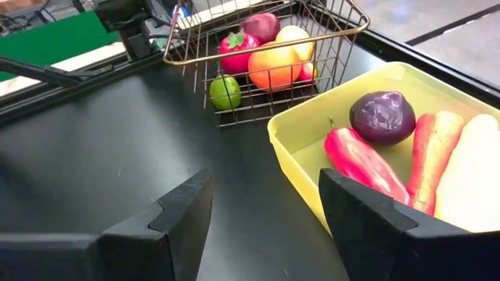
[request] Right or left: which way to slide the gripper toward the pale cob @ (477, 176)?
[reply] Right
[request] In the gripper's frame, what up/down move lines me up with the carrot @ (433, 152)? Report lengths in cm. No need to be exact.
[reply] Down 4 cm
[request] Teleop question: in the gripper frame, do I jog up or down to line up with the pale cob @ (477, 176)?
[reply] Down
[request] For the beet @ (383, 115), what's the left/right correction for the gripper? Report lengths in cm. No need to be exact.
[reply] Right 13 cm
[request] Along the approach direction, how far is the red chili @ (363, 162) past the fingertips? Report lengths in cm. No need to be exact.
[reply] 13 cm
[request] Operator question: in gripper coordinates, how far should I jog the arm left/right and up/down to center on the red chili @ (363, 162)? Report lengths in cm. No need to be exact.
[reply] Right 10 cm / down 6 cm
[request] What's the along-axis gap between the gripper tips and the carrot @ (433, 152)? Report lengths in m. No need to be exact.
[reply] 0.13 m
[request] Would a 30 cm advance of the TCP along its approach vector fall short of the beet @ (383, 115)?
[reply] No
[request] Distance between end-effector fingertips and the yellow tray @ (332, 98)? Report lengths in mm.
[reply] 208 mm
